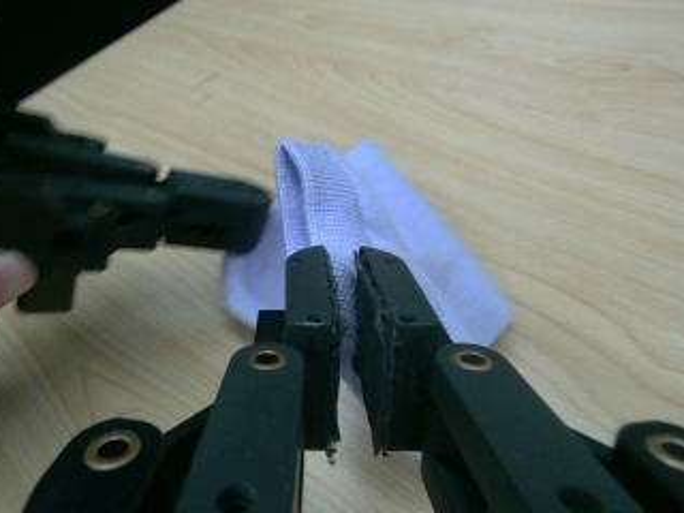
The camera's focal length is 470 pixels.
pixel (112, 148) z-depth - 11.6 in
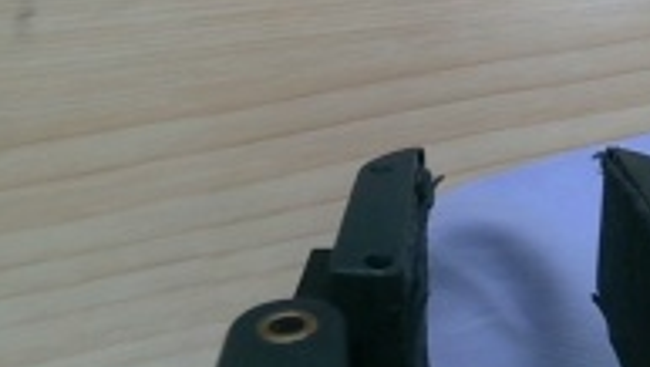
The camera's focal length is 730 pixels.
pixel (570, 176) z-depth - 6.3 in
